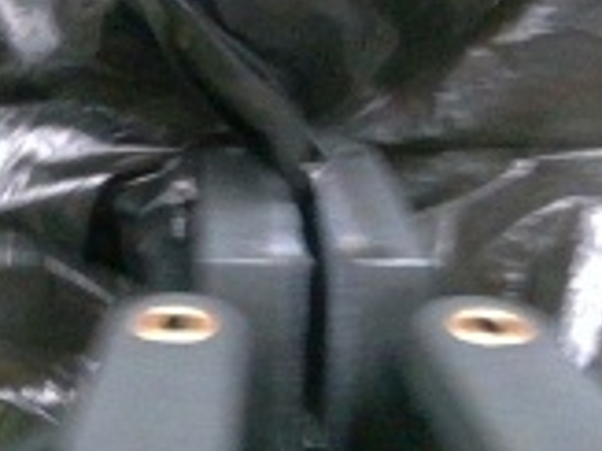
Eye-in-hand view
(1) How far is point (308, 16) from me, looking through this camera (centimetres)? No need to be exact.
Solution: 9 cm.
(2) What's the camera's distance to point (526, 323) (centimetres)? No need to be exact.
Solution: 8 cm.
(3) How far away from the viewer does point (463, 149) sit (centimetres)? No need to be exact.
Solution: 11 cm.
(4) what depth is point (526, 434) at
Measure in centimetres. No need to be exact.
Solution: 6 cm.
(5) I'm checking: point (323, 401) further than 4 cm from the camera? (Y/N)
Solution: Y.
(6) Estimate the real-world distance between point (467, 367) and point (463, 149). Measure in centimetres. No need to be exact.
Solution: 5 cm.
